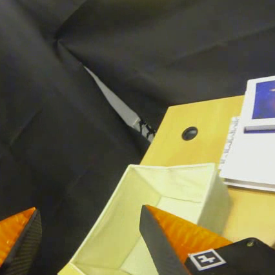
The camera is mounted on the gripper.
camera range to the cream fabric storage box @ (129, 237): 43cm.
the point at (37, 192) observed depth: 77cm.
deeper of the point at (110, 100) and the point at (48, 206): The point at (110, 100).
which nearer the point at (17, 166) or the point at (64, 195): The point at (17, 166).
